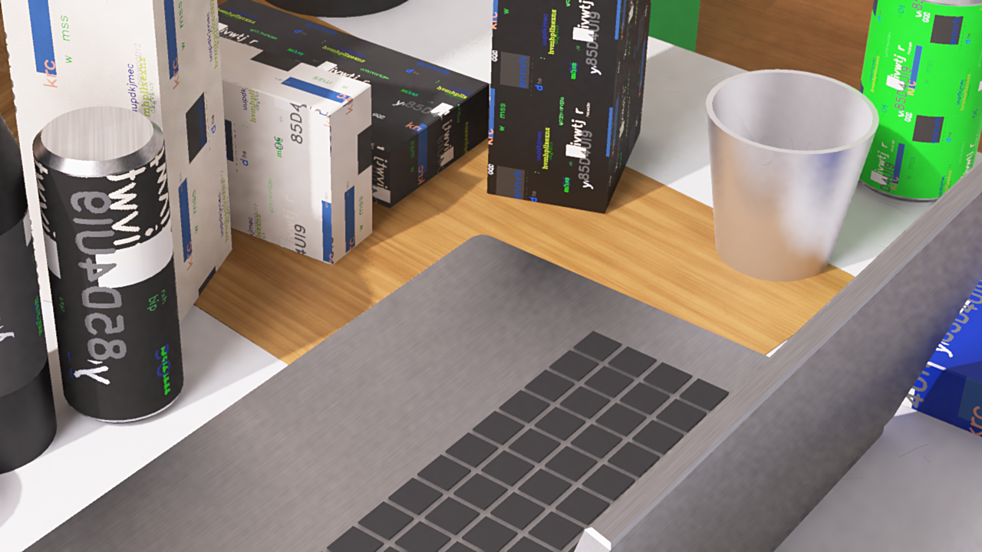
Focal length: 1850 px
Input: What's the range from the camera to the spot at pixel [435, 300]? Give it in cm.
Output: 87.6
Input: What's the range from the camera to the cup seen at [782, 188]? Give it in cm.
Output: 87.8
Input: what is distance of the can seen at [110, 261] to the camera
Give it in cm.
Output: 76.1
